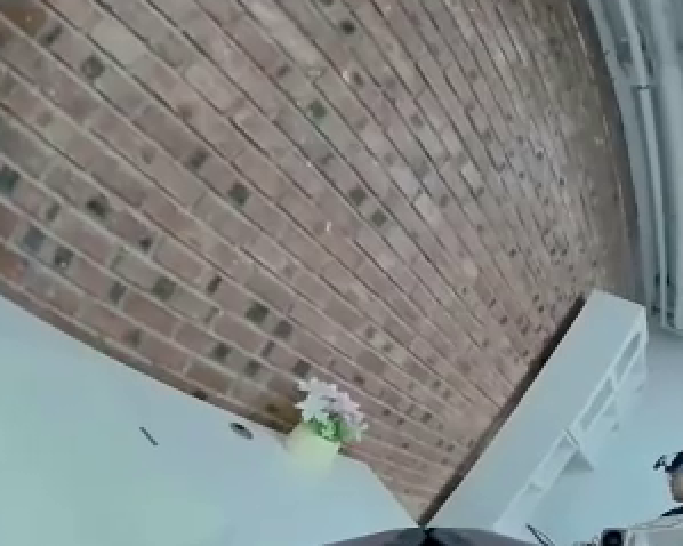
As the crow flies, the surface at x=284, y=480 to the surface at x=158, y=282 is forty-seven centimetres.
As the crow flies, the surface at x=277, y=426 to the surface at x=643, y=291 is two hundred forty-eight centimetres.
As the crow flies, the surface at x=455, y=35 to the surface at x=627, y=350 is one hundred thirty-eight centimetres.
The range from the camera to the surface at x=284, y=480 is sixty-four centimetres.
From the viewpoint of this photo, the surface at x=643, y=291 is one hundred eighty-five centimetres away.
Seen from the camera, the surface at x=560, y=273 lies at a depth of one hundred twenty-nine centimetres.
